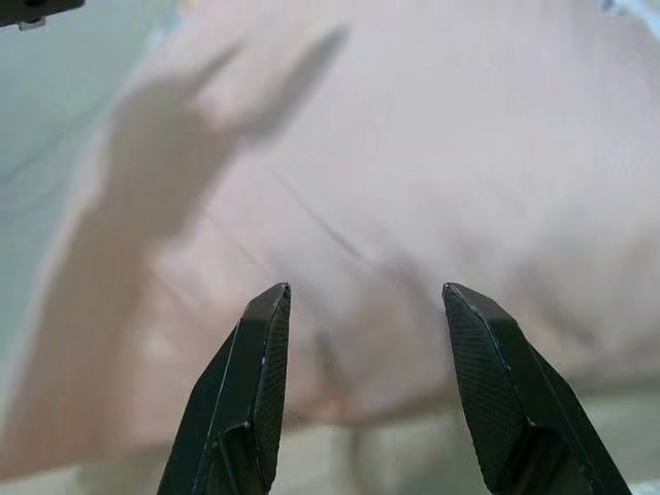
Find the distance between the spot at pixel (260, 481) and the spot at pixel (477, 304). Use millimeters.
59mm.
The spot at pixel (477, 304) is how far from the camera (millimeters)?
96mm.
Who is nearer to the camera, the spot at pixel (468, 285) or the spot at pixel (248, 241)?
The spot at pixel (468, 285).
